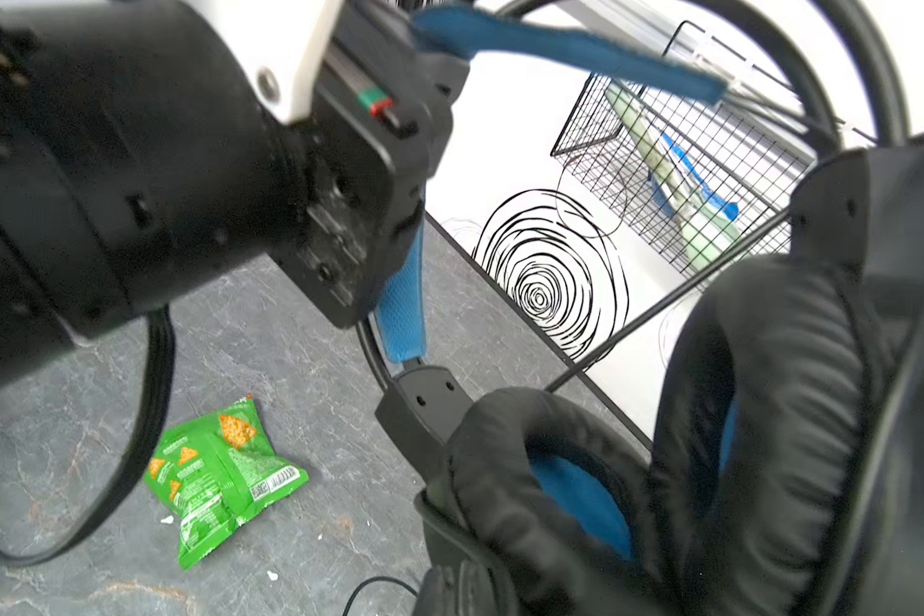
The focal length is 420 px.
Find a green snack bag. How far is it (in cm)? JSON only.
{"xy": [220, 475], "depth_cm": 40.7}
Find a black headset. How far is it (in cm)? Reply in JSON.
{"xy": [870, 389], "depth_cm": 8.6}
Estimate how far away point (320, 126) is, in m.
0.091
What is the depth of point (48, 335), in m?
0.080
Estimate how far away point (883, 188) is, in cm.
9.3
